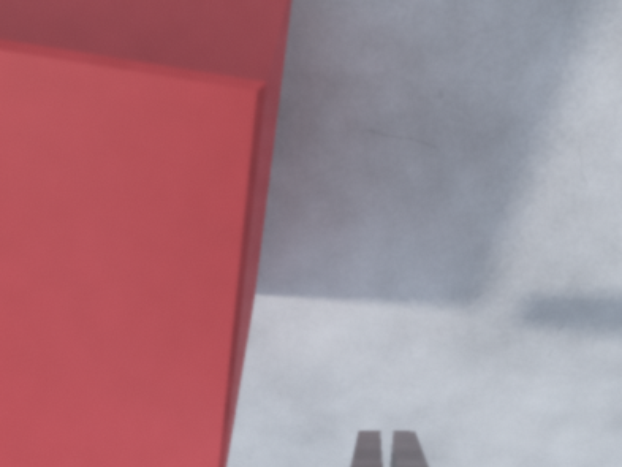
Judging by eye, the block seen at (64, 203) is 7 centimetres from the camera.
The camera is separated from the spot at pixel (461, 312) by 16 centimetres.
Judging by eye, the spot at pixel (605, 64) is 12 centimetres from the camera.
The straight-line distance between the spot at pixel (605, 64) and the block seen at (64, 203) is 11 centimetres.
